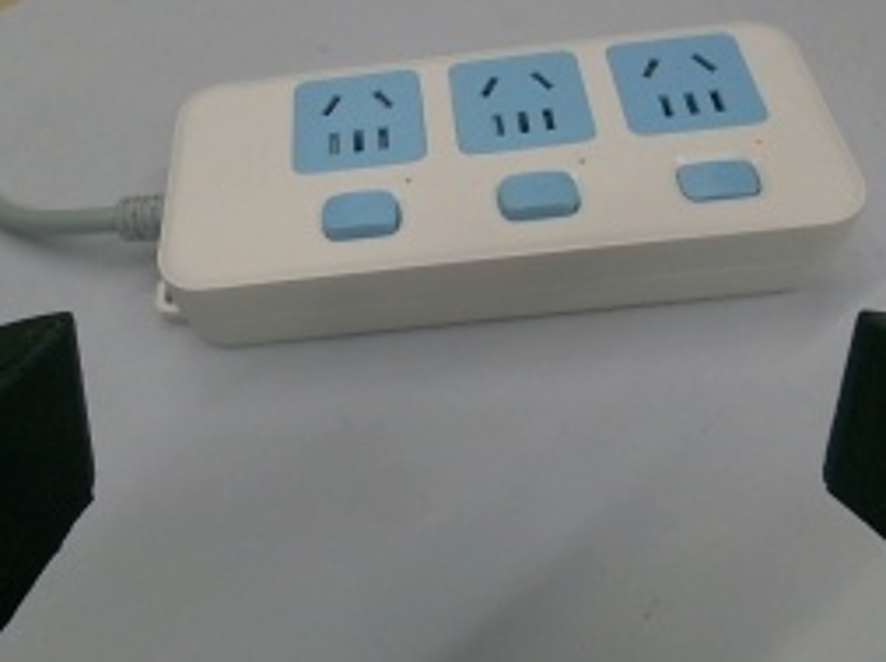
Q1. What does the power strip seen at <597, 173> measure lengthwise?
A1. In real life, the power strip seen at <597, 173> is about 16.6 cm long.

